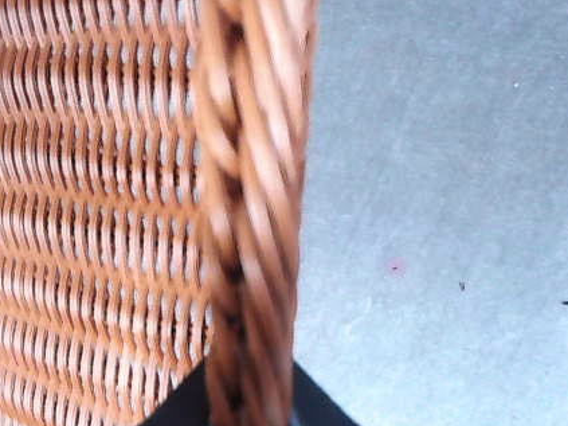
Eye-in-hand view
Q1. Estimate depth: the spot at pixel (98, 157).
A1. 20.3 cm

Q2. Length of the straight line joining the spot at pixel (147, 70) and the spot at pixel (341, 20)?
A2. 19.3 cm

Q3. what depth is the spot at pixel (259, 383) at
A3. 9.1 cm

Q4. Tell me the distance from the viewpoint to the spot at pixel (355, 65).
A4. 35.4 cm

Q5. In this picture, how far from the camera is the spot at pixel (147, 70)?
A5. 19.0 cm

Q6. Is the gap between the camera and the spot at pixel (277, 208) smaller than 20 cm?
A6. yes

